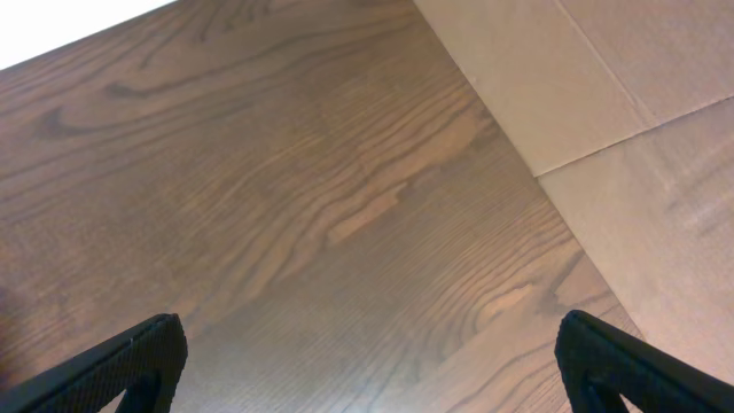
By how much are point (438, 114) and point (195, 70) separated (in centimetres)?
30.1

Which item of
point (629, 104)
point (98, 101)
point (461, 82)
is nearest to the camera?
point (98, 101)

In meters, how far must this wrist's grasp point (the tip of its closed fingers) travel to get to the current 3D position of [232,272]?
0.34

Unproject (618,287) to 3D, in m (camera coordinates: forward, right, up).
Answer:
(0.482, 0.333, -0.108)

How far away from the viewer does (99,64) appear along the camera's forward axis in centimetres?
41.6

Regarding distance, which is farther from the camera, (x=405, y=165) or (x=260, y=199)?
(x=405, y=165)

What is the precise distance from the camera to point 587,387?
85 millimetres

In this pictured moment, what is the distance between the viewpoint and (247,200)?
1.372 ft

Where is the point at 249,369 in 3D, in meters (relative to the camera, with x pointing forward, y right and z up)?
(0.386, -0.119, -0.172)

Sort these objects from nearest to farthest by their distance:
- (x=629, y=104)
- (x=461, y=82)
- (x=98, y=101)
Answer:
(x=98, y=101) < (x=461, y=82) < (x=629, y=104)

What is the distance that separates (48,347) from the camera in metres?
0.36

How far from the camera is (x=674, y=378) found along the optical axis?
6.3cm

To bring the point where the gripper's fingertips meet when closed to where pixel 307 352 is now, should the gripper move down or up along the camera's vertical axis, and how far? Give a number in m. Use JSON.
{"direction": "down", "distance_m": 0.124}

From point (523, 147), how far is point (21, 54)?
596mm

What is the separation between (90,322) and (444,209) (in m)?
0.40

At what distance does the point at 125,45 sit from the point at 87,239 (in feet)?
0.74

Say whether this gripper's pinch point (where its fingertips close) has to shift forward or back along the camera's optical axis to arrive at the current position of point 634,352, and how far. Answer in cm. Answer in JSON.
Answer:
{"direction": "back", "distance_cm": 2.4}

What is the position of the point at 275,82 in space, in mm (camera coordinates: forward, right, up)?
(451, -107, 149)

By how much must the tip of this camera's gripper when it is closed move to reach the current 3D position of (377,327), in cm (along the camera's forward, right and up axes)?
(32.3, 1.6, -10.3)

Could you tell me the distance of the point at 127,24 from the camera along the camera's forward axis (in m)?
0.43

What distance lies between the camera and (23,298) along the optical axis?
36.1cm

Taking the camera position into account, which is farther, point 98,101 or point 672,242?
point 672,242

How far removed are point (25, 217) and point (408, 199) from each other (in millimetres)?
406

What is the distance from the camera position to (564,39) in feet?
1.76

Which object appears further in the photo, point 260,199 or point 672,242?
point 672,242

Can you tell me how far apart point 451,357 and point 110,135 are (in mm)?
454

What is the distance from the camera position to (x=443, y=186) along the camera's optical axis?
465 mm
